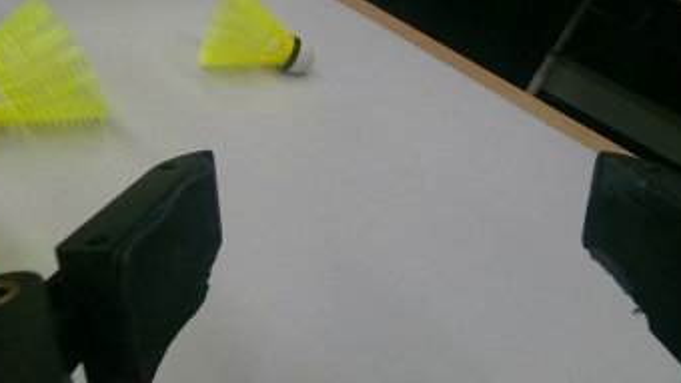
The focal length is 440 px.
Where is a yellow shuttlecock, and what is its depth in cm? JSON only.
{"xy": [21, 81], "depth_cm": 20.6}
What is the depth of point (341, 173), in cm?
26.9
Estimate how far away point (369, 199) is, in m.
0.258
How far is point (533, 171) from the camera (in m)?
0.340
